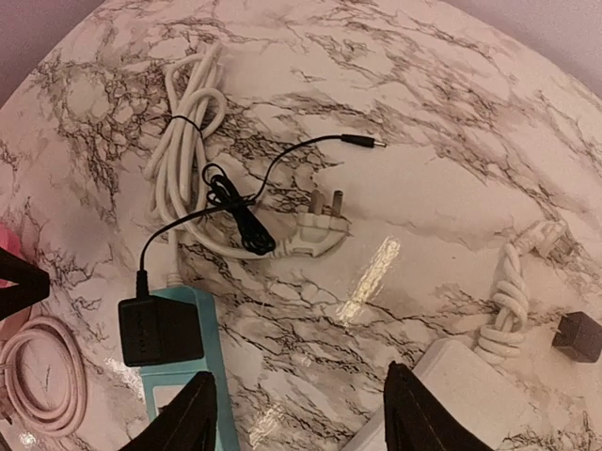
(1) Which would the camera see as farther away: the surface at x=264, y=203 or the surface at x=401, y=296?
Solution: surface at x=264, y=203
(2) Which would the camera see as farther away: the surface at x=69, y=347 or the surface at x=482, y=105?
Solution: surface at x=482, y=105
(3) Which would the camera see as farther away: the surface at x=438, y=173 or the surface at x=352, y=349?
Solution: surface at x=438, y=173
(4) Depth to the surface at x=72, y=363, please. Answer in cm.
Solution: 21.1
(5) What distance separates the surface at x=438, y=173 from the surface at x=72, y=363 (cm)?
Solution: 33.8
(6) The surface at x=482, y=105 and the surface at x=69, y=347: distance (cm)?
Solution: 42.2
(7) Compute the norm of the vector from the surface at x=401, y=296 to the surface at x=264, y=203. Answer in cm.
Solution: 11.9
